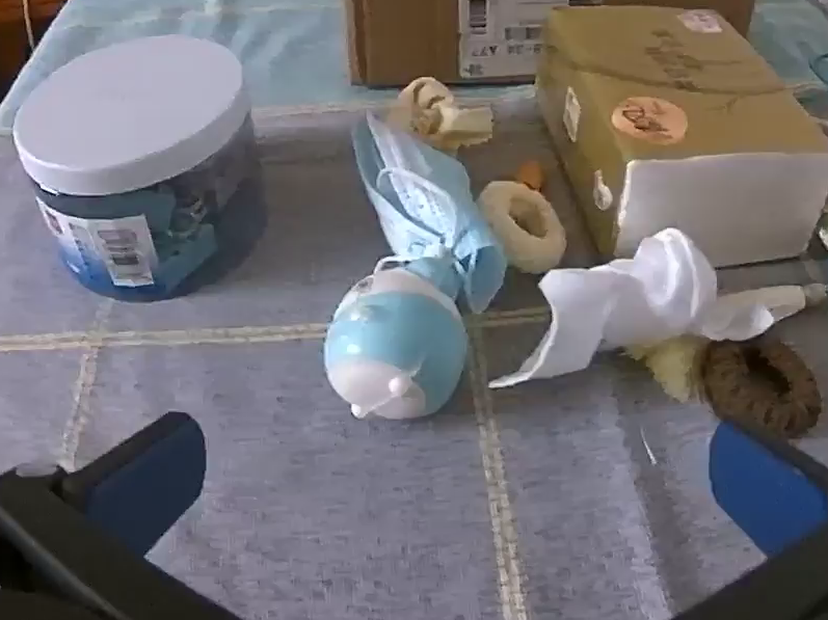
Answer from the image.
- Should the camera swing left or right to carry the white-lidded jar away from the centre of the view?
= right
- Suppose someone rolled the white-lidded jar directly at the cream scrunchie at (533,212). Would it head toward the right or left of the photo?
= right
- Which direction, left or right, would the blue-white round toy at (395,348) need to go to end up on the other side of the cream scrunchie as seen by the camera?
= right
